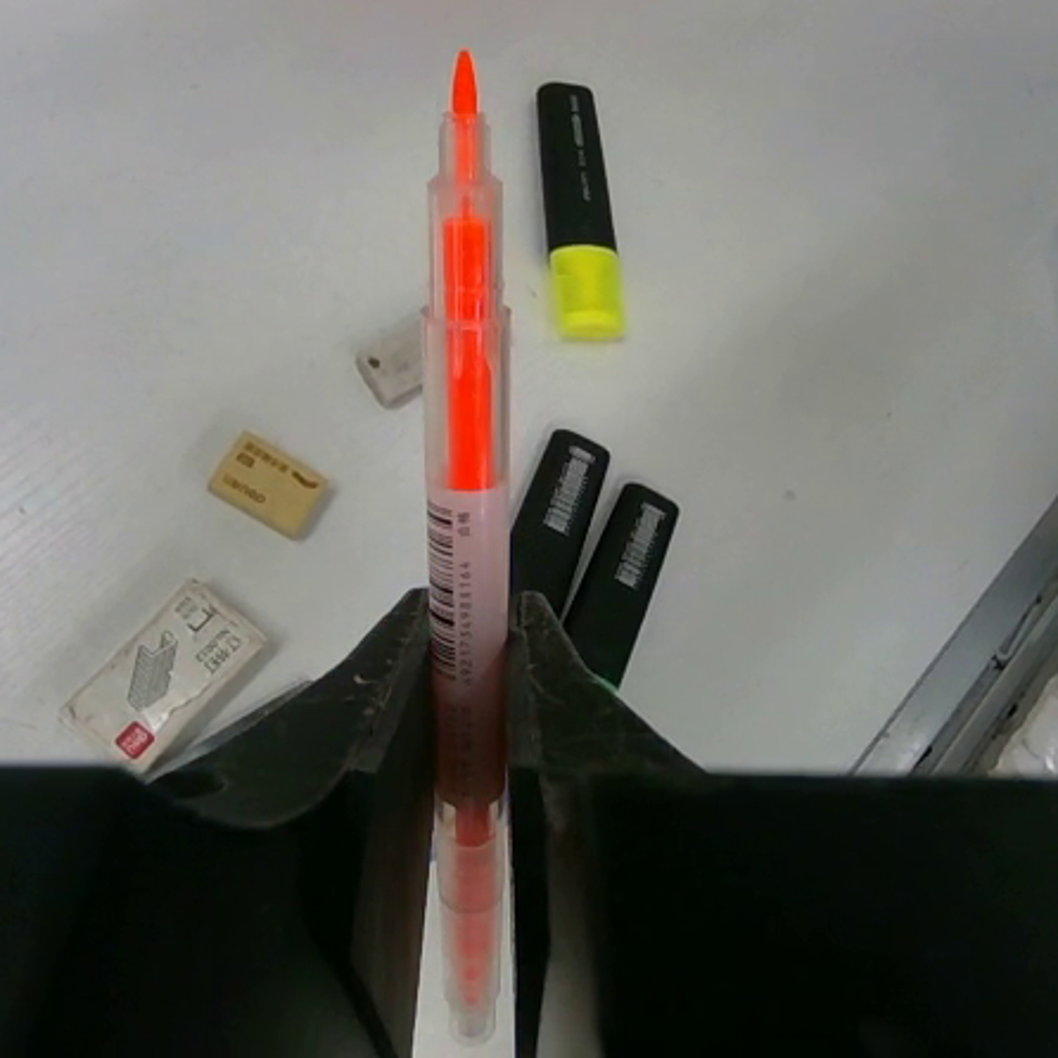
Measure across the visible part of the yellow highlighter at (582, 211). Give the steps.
Physical size ≈ 2.6 cm
Edge pixels: (543, 216), (609, 209)
Apparent size = √((609 - 543)² + (216 - 209)²) = 66 px
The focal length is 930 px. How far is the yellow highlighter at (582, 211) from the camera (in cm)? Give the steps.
Depth = focal length · physical size / apparent size = 930 · 2.6 / 66 = 36.6 cm
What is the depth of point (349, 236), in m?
0.337
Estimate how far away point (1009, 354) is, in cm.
42.6
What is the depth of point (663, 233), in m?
0.379
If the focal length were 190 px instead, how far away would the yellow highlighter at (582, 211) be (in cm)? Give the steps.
Depth = focal length · physical size / apparent size = 190 · 2.6 / 66 = 7.5 cm
